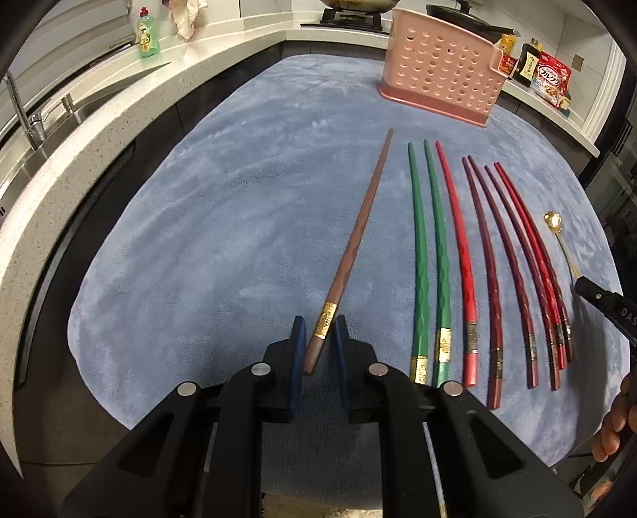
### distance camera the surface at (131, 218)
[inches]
6.3in

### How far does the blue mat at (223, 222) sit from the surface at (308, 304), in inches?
3.2in

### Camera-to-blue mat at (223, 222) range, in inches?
6.2in

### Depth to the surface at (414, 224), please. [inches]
6.5in

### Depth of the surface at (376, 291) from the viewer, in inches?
5.4in

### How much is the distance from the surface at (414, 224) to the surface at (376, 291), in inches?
2.4in

